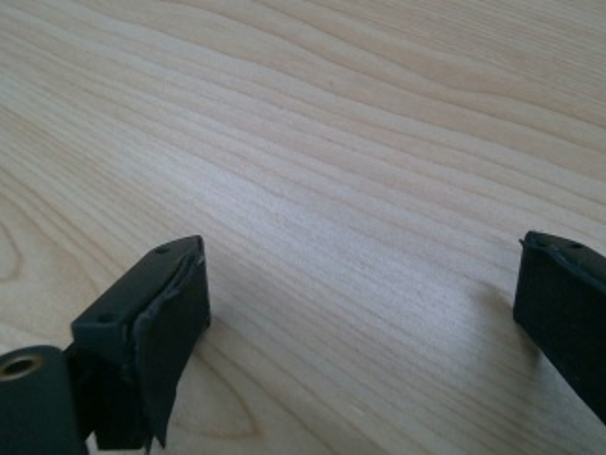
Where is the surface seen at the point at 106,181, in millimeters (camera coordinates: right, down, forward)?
(-59, -14, 128)

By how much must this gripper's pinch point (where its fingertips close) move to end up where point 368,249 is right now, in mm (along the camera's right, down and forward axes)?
(2, -1, 0)

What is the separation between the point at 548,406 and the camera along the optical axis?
90 millimetres

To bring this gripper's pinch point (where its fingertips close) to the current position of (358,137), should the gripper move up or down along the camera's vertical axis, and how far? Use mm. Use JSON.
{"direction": "up", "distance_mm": 35}

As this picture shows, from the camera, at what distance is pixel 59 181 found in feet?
0.422

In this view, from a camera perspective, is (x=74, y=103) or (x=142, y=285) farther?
(x=74, y=103)

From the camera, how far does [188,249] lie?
84mm

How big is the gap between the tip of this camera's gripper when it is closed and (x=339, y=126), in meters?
0.045

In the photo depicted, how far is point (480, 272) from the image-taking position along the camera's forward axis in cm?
10.6

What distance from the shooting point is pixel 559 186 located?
0.118m

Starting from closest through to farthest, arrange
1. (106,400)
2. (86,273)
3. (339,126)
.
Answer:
(106,400), (86,273), (339,126)

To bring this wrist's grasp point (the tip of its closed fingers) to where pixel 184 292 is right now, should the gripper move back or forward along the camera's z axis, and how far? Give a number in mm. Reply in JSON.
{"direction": "back", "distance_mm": 35}

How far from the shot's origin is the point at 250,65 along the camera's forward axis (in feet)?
0.491

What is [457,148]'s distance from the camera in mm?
127

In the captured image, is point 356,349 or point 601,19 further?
point 601,19

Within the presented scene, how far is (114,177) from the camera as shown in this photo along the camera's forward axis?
0.128 meters

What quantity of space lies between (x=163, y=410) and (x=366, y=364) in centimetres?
4.7

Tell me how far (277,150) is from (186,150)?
0.029m

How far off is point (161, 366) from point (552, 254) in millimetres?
72

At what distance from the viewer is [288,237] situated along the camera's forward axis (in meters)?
0.115

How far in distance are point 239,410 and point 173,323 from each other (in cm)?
3.4

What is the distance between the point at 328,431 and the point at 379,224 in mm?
54

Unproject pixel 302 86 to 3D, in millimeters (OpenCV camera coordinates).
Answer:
(0, -49, 143)

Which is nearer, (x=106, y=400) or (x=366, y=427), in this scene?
(x=106, y=400)

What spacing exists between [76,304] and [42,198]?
38mm

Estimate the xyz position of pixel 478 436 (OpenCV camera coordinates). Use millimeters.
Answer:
(39, 46, 88)

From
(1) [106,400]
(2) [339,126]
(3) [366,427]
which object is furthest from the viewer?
(2) [339,126]
